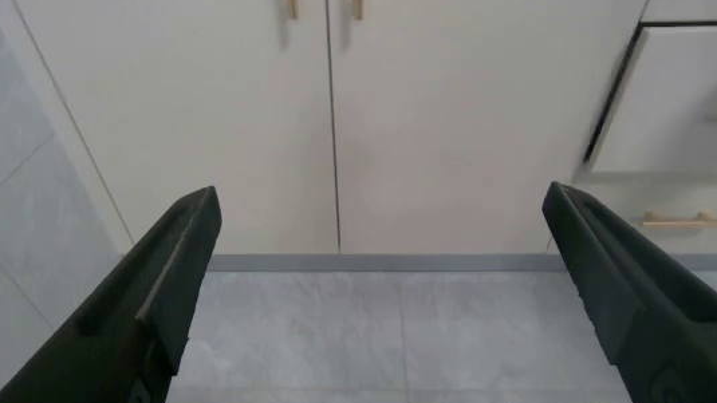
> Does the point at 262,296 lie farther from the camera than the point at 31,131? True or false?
True
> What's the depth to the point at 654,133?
About 71.6 cm
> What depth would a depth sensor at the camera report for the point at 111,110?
About 66.0 cm
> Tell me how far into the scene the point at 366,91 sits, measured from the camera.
About 65.6 cm
